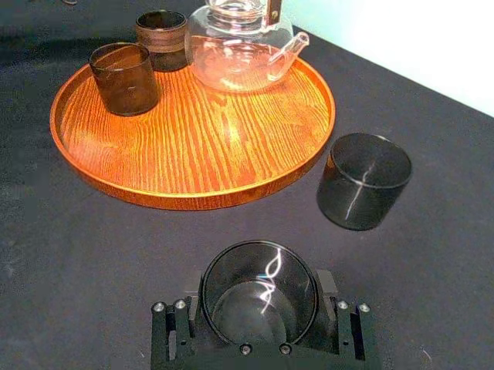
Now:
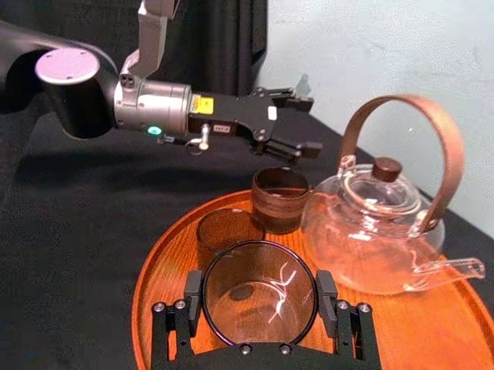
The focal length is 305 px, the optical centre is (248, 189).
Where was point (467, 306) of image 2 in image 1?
[318, 88]
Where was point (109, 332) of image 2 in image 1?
[38, 157]
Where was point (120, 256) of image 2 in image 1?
[28, 112]
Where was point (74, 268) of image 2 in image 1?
out of view
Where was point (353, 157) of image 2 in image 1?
out of view
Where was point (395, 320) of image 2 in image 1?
[267, 105]
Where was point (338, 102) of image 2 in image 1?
out of view
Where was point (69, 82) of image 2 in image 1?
out of view
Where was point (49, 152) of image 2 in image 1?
out of view
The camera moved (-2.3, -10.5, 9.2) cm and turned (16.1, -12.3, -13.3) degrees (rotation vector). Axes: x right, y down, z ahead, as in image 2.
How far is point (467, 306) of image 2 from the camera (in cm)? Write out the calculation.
In image 1: (318, 88)
Lens distortion: small
Corrected for the turn = (318, 88) rotated by (-16.1, 12.3, 13.3) degrees = (399, 199)
Parallax in y = 199 - 306 = -107 px
Pixels from centre = 199 - 189 = 10 px
Depth = (focal length × move down - pixels from centre × move ahead) / parallax = (305 × (-10.5) - 10 × 9.2) / (-107) = (-3202.5 - 92) / (-107) = -3294.5 / (-107) = 30.8 cm
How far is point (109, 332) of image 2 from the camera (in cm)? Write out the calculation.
In image 1: (38, 157)
Lens distortion: small
Corrected for the turn = (38, 157) rotated by (-16.1, 12.3, 13.3) degrees = (126, 206)
Parallax in y = 206 - 332 = -126 px
Pixels from centre = 206 - 189 = 17 px
Depth = (focal length × move down - pixels from centre × move ahead) / parallax = (305 × (-10.5) - 17 × 9.2) / (-126) = (-3202.5 - 156.4) / (-126) = -3358.9 / (-126) = 26.7 cm
